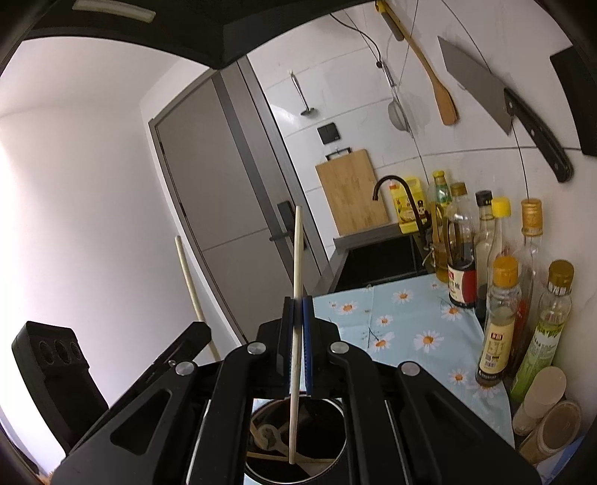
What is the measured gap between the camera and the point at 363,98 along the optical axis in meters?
0.856

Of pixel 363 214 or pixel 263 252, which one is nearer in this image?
pixel 363 214

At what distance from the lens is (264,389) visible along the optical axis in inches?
2.64

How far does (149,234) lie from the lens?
129.7cm

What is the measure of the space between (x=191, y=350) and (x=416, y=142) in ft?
3.519

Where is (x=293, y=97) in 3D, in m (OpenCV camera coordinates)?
(-0.011, -0.748, 0.962)

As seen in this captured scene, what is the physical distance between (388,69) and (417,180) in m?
0.508

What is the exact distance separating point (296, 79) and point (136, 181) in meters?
1.207

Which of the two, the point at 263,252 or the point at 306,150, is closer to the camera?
the point at 306,150

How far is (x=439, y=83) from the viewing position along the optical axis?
32.2cm

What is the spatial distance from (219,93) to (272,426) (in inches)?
58.78

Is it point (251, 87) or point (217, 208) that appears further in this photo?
point (217, 208)

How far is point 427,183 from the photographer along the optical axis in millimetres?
906

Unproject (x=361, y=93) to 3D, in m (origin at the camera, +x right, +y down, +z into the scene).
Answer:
(0.302, -0.708, 0.850)

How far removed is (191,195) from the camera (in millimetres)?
1403

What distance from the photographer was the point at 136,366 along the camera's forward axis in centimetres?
95.9

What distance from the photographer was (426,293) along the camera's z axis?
0.506m

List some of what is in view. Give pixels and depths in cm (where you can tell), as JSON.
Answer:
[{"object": "daisy-print cloth", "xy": [402, 328], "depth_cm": 43.3}, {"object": "cutting board", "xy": [350, 190], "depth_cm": 102.9}, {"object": "holder", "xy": [341, 414]}, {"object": "black faucet", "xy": [411, 194], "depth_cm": 81.4}]
